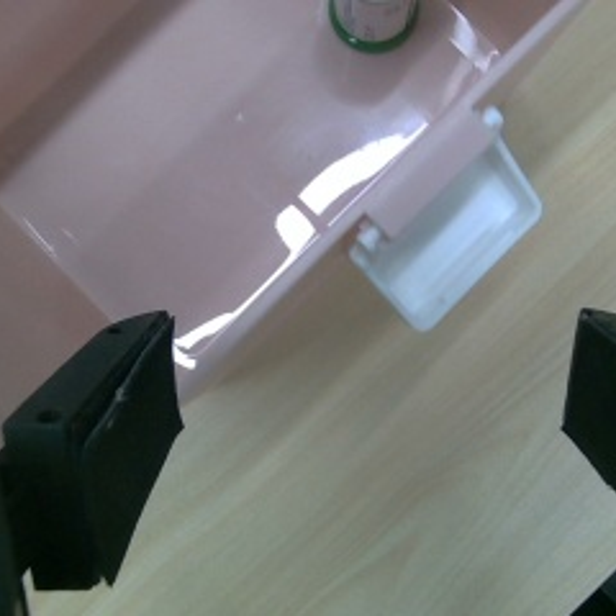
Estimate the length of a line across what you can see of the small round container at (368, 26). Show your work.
Actual size ≈ 3.3 cm
Edge pixels: (334, 26), (411, 26)
Size in the image = 411 − 334 = 77 px
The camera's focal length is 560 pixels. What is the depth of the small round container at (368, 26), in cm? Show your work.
Distance = focal length × actual size ÷ size in the image = 560 × 3.3 ÷ 77 = 24.0 cm
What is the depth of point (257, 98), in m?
0.245
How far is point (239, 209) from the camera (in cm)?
24.4
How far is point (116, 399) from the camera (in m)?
0.075
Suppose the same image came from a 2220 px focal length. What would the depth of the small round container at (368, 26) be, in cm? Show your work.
Distance = focal length × actual size ÷ size in the image = 2220 × 3.3 ÷ 77 = 95.1 cm
